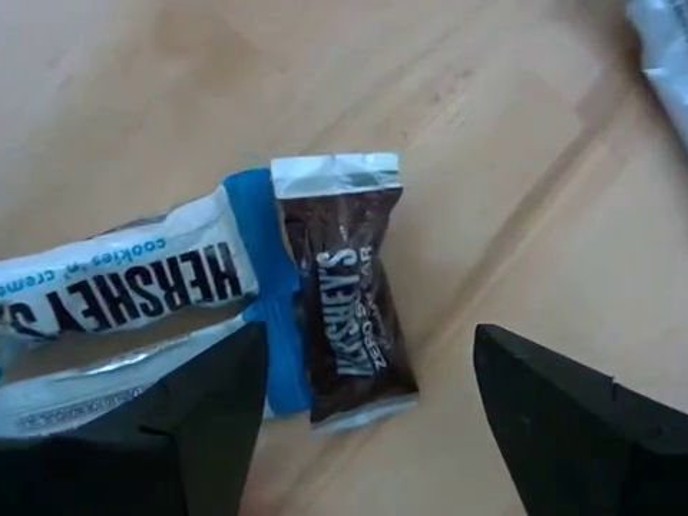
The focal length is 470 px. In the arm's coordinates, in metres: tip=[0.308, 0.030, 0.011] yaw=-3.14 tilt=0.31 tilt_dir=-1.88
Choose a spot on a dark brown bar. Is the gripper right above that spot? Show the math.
Dark brown bar: at (346, 310)
Spot straight below the gripper: (368, 336)
Offset right in the picture: about -0.006 m
Offset up in the picture: about 0.007 m
Picture right, in the arm's axes = (cos(yaw), sin(yaw)) = (cos(-3.14), sin(-3.14)) = (-1.000, -0.002)
Picture up, in the arm's axes = (-sin(yaw), cos(yaw)) = (0.002, -1.000)
Move = offset right * picture right + offset up * picture up = -0.006 * (-1.000, -0.002) + 0.007 * (0.002, -1.000) = (0.006, -0.007) m
New position = tip + move = (0.308, 0.030) + (0.006, -0.007) = (0.314, 0.023) m
Length of the move = sqrt(0.006^2 + (-0.007)^2) = 0.009 m
Lined up (within 0.02 m)? 0.009 < 0.02, so yes
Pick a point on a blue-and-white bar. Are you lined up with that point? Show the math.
Blue-and-white bar: at (103, 293)
Spot straight below the gripper: (368, 336)
Offset right in the picture: about -0.063 m
Offset up in the picture: about 0.012 m
Picture right, in the arm's axes = (cos(yaw), sin(yaw)) = (cos(-3.14), sin(-3.14)) = (-1.000, -0.002)
Picture up, in the arm's axes = (-sin(yaw), cos(yaw)) = (0.002, -1.000)
Move = offset right * picture right + offset up * picture up = -0.063 * (-1.000, -0.002) + 0.012 * (0.002, -1.000) = (0.063, -0.012) m
New position = tip + move = (0.308, 0.030) + (0.063, -0.012) = (0.371, 0.018) m
Length of the move = sqrt(0.063^2 + (-0.012)^2) = 0.064 m
Lined up (within 0.02 m)? 0.064 >= 0.02, so no
